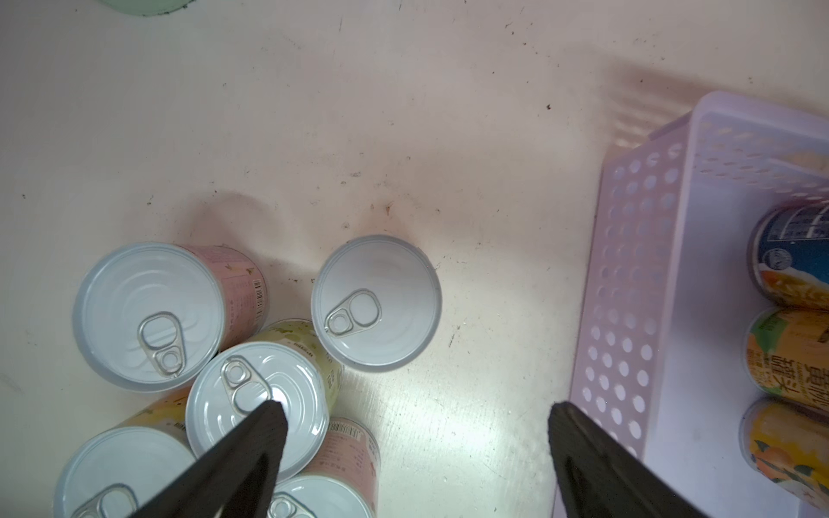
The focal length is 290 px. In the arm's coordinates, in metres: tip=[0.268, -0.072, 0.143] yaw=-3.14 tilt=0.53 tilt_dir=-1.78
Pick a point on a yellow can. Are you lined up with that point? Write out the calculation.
Yellow can: at (292, 331)
Where the gripper would land: (399, 354)
Error right in the picture ≈ -0.068 m
Error up in the picture ≈ 0.008 m
Picture right, in the arm's axes = (cos(yaw), sin(yaw)) = (cos(-3.14), sin(-3.14)) = (-1.000, -0.002)
Picture up, in the arm's axes = (-sin(yaw), cos(yaw)) = (0.002, -1.000)
Move = error right · picture right + error up · picture up = -0.068 · (-1.000, -0.002) + 0.008 · (0.002, -1.000) = (0.068, -0.008) m
New position = tip + move = (0.268, -0.072) + (0.068, -0.008) = (0.336, -0.080) m
Distance to move = √(0.068² + (-0.008)²) = 0.068 m
Lined up (within 0.02 m)? 0.068 ≥ 0.02, so no
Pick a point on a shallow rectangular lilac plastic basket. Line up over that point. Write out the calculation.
Shallow rectangular lilac plastic basket: at (744, 132)
Where the gripper would land: (399, 354)
Error right in the picture ≈ 0.209 m
Error up in the picture ≈ 0.125 m
Picture right, in the arm's axes = (cos(yaw), sin(yaw)) = (cos(-3.14), sin(-3.14)) = (-1.000, -0.002)
Picture up, in the arm's axes = (-sin(yaw), cos(yaw)) = (0.002, -1.000)
Move = error right · picture right + error up · picture up = 0.209 · (-1.000, -0.002) + 0.125 · (0.002, -1.000) = (-0.209, -0.125) m
New position = tip + move = (0.268, -0.072) + (-0.209, -0.125) = (0.059, -0.197) m
Distance to move = √((-0.209)² + (-0.125)²) = 0.244 m
Lined up before moving (within 0.02 m)? 0.244 ≥ 0.02, so no
